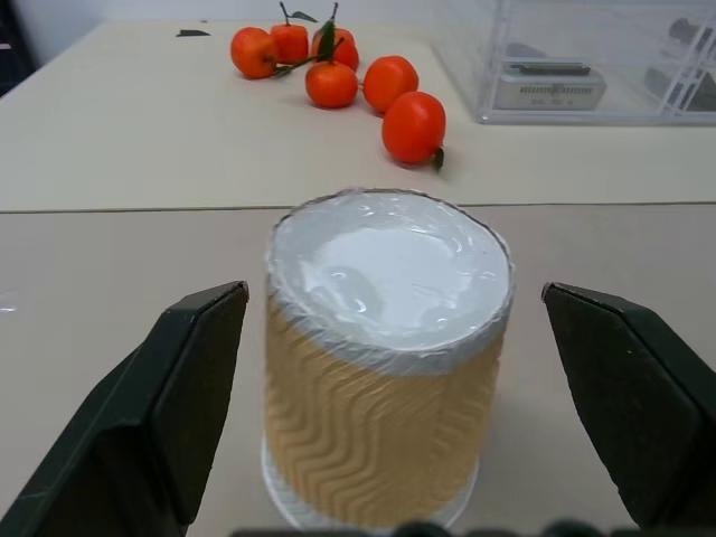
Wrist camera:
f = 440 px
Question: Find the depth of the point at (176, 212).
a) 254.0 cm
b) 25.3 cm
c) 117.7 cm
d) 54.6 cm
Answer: b

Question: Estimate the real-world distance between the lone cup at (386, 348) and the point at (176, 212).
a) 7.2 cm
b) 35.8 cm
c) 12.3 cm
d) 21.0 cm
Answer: d

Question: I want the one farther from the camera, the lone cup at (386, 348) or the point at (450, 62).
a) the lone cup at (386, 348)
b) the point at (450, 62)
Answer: b

